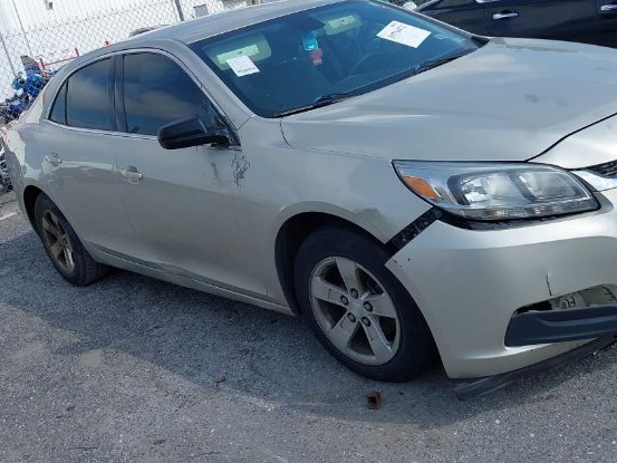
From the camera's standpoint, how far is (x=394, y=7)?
491 cm

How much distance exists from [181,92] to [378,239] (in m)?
1.58

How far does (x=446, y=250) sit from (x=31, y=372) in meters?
2.86

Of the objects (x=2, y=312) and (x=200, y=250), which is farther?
(x=2, y=312)

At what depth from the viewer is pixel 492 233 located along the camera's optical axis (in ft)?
9.57

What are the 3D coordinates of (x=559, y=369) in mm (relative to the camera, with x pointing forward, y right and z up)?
(3444, 1057, -582)

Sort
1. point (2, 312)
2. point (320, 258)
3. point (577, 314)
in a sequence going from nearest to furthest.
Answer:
point (577, 314) < point (320, 258) < point (2, 312)

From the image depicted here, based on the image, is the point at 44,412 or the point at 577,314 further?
the point at 44,412

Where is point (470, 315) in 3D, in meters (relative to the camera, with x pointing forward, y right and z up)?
(3.01, 0.59, -0.31)

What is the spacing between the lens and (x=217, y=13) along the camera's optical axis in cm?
505

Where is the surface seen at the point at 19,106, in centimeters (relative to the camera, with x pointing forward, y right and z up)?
(1153, -401, 174)

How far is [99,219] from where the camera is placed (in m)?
5.06

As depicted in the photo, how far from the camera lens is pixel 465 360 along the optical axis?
3.12 metres

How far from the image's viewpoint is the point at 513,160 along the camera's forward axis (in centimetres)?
296

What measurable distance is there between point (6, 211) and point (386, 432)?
730 cm

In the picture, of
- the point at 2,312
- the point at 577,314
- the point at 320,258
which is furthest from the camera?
the point at 2,312

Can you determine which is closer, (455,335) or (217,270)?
(455,335)

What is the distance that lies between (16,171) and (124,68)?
166 centimetres

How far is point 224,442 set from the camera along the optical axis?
3553mm

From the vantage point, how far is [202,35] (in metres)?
4.39

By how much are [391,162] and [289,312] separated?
3.54ft

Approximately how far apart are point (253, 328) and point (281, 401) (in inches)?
35.2

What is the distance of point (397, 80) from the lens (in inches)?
156
